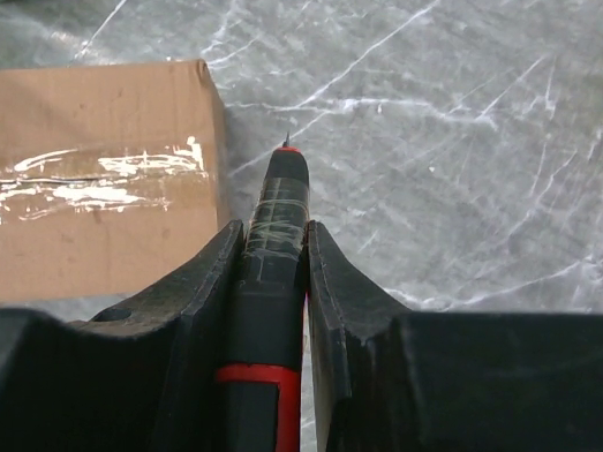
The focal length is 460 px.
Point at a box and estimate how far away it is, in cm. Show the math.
Pixel: (66, 183)
Edge pixels: (61, 69), (73, 296)
Size in the image = √((73 − 61)² + (296 − 69)²) = 227 px
True size ≈ 15.8 cm
Distance = focal length × true size / size in the image = 460 × 15.8 / 227 = 32.0 cm
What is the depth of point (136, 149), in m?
0.319
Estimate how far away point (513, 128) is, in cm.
45.0
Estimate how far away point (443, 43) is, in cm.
45.2
